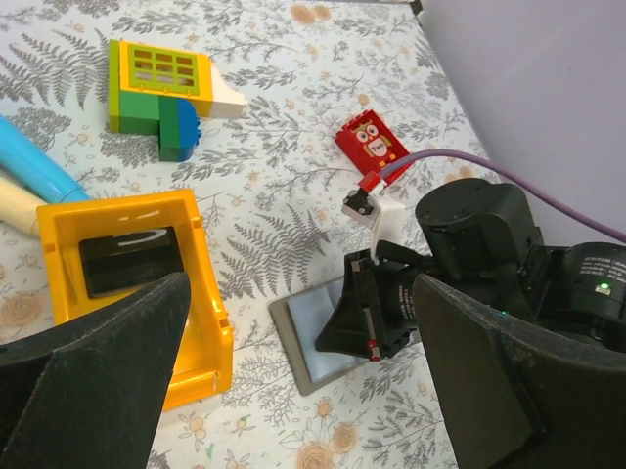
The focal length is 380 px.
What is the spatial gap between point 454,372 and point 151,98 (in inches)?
15.95

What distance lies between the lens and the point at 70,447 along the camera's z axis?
7.6 centimetres

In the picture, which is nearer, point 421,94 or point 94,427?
point 94,427

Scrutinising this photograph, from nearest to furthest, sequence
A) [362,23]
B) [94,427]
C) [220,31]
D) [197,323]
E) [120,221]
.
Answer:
[94,427] → [120,221] → [197,323] → [220,31] → [362,23]

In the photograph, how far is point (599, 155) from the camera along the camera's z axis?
573 mm

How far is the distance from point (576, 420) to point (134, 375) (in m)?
0.099

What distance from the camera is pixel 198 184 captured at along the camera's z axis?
0.430 m

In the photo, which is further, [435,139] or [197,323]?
[435,139]

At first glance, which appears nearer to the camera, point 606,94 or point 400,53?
point 606,94

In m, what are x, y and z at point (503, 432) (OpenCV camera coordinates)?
(0.044, 0.043, 0.084)

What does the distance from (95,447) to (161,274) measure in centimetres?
30.6

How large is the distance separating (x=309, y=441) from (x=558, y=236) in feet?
1.776

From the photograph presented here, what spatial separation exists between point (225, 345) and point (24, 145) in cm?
25.3

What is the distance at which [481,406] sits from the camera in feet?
0.308

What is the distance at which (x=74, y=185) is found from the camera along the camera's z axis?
34.9 cm

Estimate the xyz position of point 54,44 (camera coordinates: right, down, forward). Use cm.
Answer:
(-27.4, -21.1, 41.2)

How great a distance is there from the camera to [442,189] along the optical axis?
290 millimetres

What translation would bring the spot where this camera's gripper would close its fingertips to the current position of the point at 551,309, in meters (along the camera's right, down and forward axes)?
(0.163, 0.029, 0.100)

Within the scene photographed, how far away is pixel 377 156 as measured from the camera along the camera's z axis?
0.525 metres

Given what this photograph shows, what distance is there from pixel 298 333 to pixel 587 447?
370 mm

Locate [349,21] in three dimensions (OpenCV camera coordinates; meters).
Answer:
(0.073, -0.360, 0.631)

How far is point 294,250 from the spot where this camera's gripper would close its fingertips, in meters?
0.304

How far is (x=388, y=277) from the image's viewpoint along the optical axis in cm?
34.6

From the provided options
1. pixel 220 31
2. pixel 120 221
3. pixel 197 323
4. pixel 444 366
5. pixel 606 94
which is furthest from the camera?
pixel 606 94

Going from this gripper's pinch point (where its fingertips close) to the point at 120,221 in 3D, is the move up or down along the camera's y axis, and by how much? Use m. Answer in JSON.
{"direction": "up", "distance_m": 0.033}

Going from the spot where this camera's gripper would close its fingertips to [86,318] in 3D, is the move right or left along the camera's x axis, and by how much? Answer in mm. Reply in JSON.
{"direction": "left", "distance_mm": 54}

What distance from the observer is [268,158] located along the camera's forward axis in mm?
479
